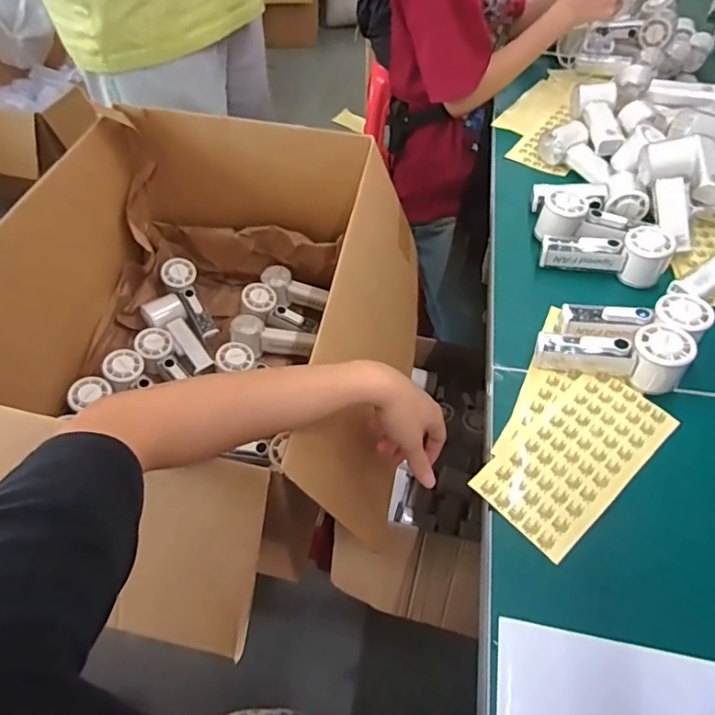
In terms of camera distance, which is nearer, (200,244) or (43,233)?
(43,233)

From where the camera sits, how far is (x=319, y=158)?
861 mm

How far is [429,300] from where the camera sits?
47.66 inches

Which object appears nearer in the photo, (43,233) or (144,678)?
(43,233)

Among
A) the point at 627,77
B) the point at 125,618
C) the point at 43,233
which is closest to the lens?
the point at 125,618

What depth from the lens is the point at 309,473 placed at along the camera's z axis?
46.7 cm

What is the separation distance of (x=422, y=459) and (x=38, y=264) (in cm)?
55.5

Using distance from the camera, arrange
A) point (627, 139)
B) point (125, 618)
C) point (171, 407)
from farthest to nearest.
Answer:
point (627, 139)
point (125, 618)
point (171, 407)

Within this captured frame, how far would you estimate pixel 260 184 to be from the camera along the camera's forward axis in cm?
91.1

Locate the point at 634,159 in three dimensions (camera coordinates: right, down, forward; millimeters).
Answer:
(405, -290, 764)

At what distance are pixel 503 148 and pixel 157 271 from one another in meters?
0.637

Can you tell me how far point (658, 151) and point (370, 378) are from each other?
54.1cm

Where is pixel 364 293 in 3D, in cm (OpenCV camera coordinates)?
(0.8, -7.3, 59.9)

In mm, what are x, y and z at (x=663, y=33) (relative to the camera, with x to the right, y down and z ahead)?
(595, -629, 1015)

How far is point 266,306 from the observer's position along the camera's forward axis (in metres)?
0.877

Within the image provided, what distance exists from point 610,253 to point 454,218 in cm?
51.5

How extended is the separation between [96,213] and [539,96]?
82.8 centimetres

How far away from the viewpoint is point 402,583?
83.9 cm

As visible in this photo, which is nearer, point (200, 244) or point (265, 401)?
point (265, 401)

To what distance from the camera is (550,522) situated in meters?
0.494

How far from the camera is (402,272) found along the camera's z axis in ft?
2.402

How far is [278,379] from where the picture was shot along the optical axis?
42.9 centimetres

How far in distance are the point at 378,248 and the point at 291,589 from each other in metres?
0.853
